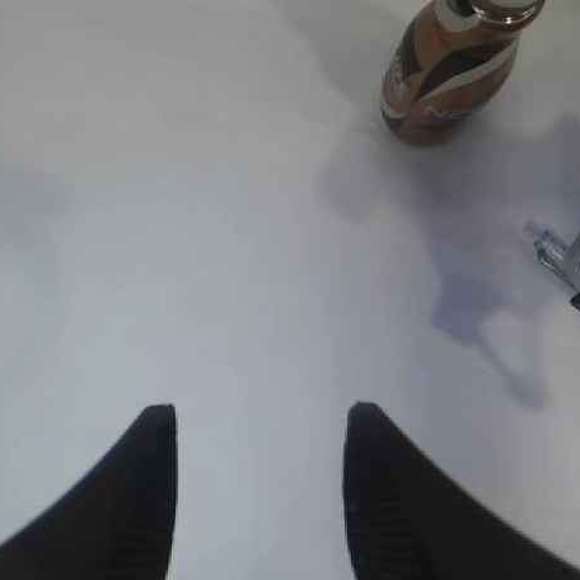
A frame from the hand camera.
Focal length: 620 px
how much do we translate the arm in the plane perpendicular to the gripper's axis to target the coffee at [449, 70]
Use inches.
right 3.6 inches and up 2.4 inches
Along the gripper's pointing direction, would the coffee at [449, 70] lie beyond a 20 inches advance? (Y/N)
N
